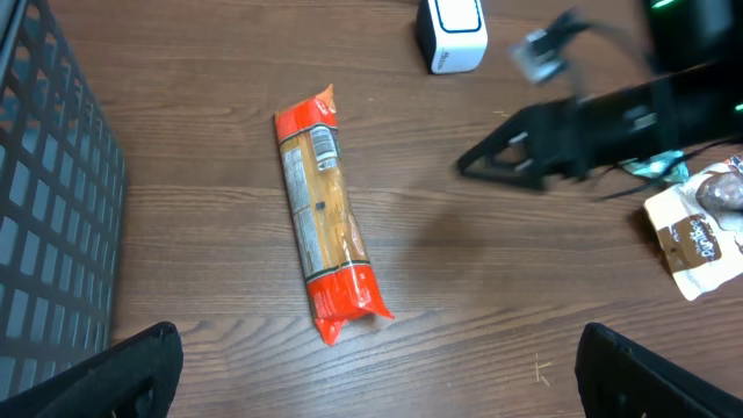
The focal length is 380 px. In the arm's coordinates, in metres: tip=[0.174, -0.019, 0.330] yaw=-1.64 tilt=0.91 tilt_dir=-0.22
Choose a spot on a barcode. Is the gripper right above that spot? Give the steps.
Barcode: at (320, 134)
Where the gripper would land: (307, 374)
Gap right in the picture ≈ -0.009 m (measured parallel to the ground, though from here the point appears right of the landing spot)
Gap up in the picture ≈ 0.266 m
Picture right, in the arm's axes = (cos(yaw), sin(yaw)) = (cos(-1.64), sin(-1.64)) = (-0.069, -0.998)
Picture up, in the arm's axes = (-sin(yaw), cos(yaw)) = (0.998, -0.069)
Move = gap right * picture right + gap up * picture up = -0.009 * (-0.069, -0.998) + 0.266 * (0.998, -0.069) = (0.266, -0.009) m
Goal = tip + move = (0.174, -0.019) + (0.266, -0.009) = (0.440, -0.028) m
Distance to move = sqrt(0.266^2 + (-0.009)^2) = 0.266 m
Lined up (within 0.02 m)? 0.266 >= 0.02, so no
